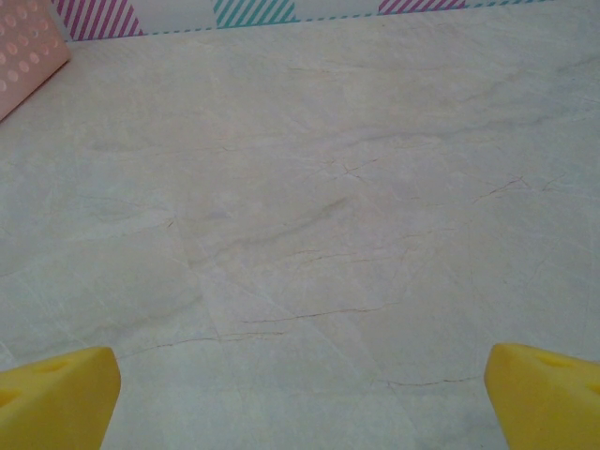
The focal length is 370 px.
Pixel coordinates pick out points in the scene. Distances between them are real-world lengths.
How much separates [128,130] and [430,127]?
8.60 inches

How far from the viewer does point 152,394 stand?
15.6 centimetres

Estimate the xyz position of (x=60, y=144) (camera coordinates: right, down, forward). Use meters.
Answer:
(-0.177, -0.061, 0.275)

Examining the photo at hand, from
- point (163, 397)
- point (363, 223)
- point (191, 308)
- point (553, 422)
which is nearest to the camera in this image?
point (553, 422)

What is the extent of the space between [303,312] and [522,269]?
107 millimetres

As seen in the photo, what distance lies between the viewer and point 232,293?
0.597ft

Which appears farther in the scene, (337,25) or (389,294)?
(337,25)

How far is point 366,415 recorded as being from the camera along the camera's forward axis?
14.3 centimetres

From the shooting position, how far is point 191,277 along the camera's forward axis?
19.0 centimetres

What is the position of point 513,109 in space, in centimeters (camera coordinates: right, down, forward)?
(14.8, -8.0, 24.9)

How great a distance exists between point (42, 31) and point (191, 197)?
0.246 metres

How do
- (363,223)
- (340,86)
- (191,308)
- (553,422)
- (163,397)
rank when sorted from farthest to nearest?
(340,86) → (363,223) → (191,308) → (163,397) → (553,422)

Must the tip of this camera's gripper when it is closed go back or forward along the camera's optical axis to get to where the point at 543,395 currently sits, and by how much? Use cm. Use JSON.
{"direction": "back", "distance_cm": 2.0}

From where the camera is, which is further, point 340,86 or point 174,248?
point 340,86

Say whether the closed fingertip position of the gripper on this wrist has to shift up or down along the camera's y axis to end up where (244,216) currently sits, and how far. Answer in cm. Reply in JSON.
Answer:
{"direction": "up", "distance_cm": 4.1}

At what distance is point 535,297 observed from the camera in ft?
0.541

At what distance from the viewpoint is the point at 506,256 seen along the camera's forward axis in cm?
18.0

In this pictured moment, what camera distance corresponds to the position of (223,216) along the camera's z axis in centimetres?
21.4

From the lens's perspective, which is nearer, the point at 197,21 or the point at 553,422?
the point at 553,422

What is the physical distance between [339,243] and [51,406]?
0.144 meters

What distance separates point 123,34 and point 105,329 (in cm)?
37.2

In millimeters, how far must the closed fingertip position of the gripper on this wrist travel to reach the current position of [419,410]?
77

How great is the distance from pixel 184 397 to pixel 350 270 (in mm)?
94

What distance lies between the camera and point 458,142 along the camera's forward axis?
0.234 meters

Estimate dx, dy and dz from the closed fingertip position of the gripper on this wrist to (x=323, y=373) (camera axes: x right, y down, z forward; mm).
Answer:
(10, 27, 61)

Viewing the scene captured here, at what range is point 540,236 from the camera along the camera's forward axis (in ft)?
0.605

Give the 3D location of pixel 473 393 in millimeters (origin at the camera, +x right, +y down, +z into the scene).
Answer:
(70, 66, 143)
